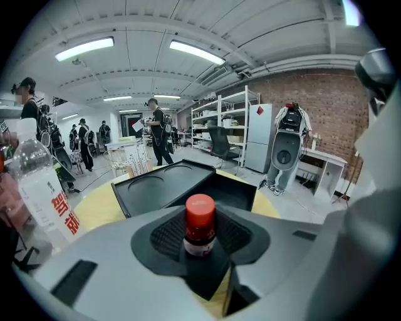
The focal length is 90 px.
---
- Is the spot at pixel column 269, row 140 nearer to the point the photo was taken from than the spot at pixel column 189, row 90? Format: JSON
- {"answer": true}
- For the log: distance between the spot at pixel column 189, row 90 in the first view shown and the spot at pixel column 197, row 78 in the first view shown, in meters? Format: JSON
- {"answer_m": 1.30}
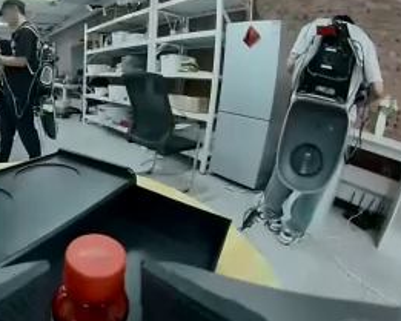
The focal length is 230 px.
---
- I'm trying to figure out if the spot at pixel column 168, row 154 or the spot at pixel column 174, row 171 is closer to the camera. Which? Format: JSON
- {"answer": "spot at pixel column 168, row 154"}
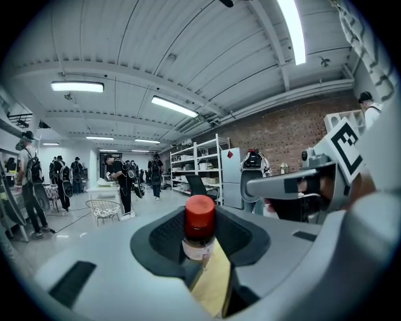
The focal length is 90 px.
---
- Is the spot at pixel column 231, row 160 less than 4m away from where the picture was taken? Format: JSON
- {"answer": true}
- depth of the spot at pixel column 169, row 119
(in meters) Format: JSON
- {"answer_m": 3.28}
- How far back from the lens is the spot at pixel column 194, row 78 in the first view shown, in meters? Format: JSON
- {"answer_m": 2.82}
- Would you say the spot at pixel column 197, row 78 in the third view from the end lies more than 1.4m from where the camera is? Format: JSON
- {"answer": true}
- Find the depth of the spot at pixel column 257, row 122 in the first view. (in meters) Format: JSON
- {"answer_m": 1.82}
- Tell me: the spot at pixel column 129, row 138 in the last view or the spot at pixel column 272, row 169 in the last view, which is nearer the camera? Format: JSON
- {"answer": "spot at pixel column 272, row 169 in the last view"}
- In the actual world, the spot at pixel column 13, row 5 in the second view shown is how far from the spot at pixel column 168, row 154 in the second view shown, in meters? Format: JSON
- {"answer_m": 1.73}
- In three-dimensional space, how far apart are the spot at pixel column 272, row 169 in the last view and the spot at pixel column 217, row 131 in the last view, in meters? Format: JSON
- {"answer_m": 2.21}
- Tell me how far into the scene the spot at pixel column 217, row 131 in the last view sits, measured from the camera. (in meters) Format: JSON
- {"answer_m": 3.40}
